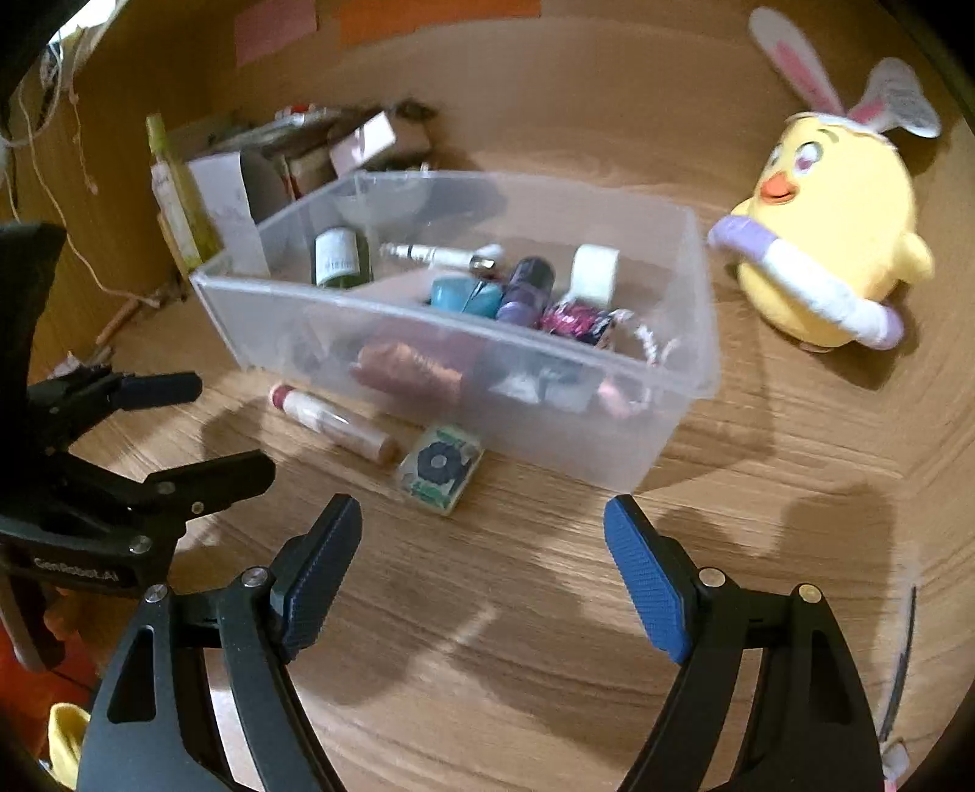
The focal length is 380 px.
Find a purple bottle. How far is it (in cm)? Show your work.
Location: (529, 290)
Edges: (509, 285), (548, 300)
Apparent size = √((548 − 509)² + (300 − 285)²) = 42 px
True size ≈ 2.3 cm
Distance from the camera = focal length × true size / apparent size = 380 × 2.3 / 42 = 20.8 cm
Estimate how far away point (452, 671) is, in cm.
11.0
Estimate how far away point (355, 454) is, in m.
0.175
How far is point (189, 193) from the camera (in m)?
0.254
